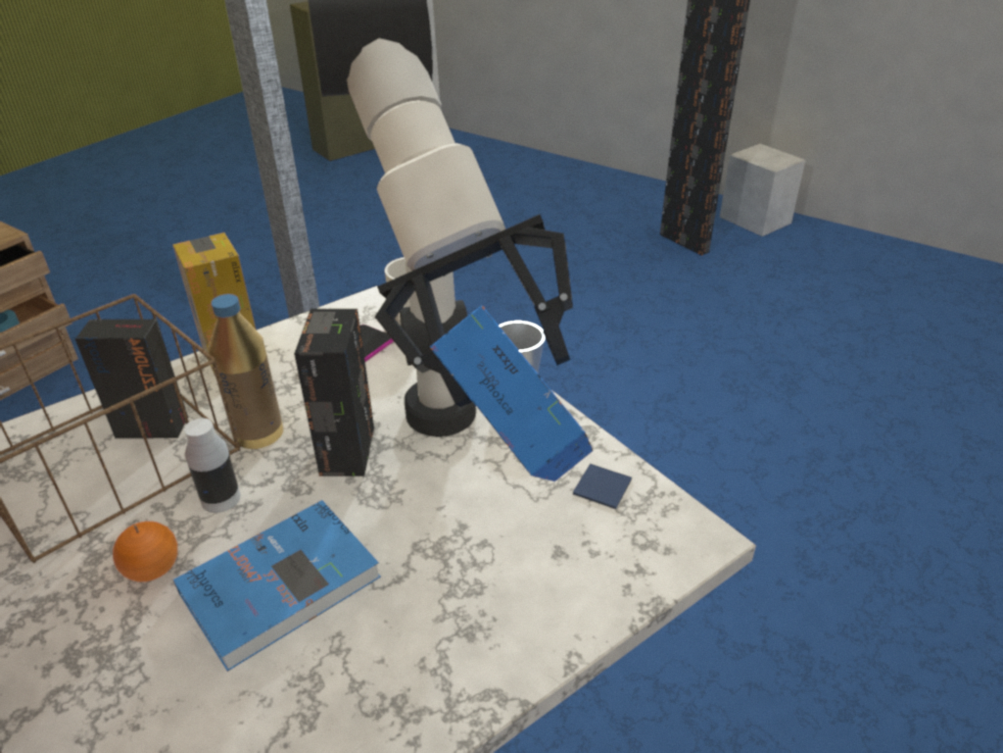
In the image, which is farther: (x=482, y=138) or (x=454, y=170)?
(x=482, y=138)

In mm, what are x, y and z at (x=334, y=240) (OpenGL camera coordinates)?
(-654, 532, -3143)

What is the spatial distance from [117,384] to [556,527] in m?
0.568

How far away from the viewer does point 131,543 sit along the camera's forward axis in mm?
830

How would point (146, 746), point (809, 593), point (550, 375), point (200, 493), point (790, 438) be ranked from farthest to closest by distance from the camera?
point (550, 375), point (790, 438), point (809, 593), point (200, 493), point (146, 746)

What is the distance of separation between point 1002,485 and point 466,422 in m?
1.667

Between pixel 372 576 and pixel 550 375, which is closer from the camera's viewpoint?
pixel 372 576

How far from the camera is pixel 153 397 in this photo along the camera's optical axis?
39.56 inches

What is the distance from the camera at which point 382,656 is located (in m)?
0.786

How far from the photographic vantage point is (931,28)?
8.861ft

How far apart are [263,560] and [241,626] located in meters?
0.082

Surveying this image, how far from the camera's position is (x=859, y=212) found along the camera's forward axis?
3.144m

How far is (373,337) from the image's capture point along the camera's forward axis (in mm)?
1213

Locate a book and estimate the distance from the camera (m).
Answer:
(275, 582), 0.829 m

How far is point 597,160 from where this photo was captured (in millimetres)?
3710

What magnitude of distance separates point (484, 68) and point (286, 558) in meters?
3.390

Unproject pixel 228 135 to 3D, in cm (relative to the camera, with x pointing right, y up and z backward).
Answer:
(-138.1, 121.8, -406.1)

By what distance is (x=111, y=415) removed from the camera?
40.25 inches
